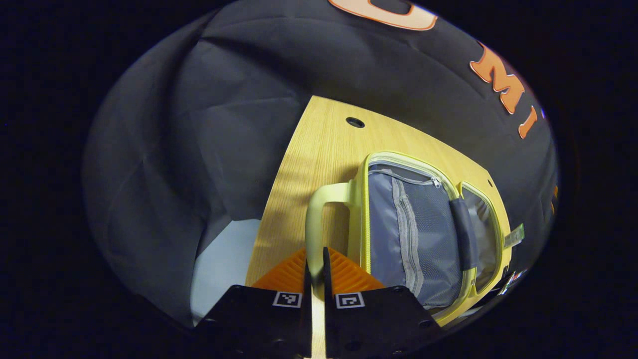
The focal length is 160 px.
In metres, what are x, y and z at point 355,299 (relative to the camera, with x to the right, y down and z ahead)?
(0.020, 0.070, 0.062)

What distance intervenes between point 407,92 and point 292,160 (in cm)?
45.0

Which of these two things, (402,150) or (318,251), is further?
(402,150)

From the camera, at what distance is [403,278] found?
163 millimetres

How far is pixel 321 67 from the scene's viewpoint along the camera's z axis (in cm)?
35.5

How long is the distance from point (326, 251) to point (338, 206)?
113 millimetres

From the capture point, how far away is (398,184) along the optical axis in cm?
27.5

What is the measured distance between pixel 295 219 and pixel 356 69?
1.560 feet

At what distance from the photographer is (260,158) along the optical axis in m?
0.604

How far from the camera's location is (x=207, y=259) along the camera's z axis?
2.308 ft

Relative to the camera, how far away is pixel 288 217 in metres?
0.213

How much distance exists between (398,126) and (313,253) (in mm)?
523

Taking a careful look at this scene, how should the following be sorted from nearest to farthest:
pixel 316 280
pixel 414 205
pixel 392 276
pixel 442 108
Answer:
pixel 316 280 < pixel 392 276 < pixel 414 205 < pixel 442 108

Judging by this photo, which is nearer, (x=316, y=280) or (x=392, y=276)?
(x=316, y=280)

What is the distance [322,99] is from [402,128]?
29.2 centimetres

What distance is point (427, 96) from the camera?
36.2cm

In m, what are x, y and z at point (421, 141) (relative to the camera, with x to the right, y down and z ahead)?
(0.352, -0.162, 0.448)

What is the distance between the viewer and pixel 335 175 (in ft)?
0.907

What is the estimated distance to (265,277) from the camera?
0.088m

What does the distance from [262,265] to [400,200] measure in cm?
24.5

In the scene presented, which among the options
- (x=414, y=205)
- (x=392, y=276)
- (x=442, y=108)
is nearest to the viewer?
(x=392, y=276)

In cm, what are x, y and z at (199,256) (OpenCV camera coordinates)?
(-74.8, 52.4, 69.1)

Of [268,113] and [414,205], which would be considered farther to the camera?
[268,113]
